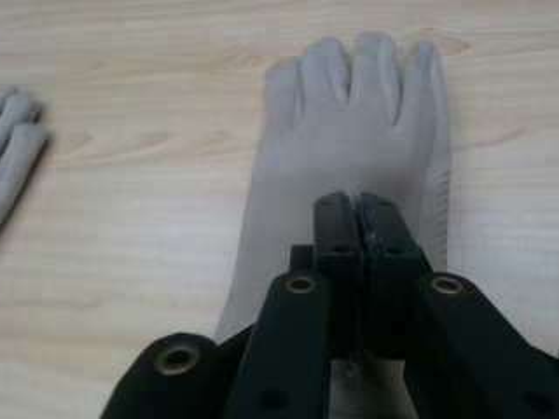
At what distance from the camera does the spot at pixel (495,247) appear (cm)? around 14.5 cm
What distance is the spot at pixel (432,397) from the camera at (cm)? around 6.3 cm
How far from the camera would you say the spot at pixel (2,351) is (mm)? around 174 mm
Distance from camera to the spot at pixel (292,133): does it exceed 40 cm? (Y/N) N
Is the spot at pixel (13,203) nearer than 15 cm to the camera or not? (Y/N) N
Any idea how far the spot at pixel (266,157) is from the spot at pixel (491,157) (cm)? around 10.3 cm
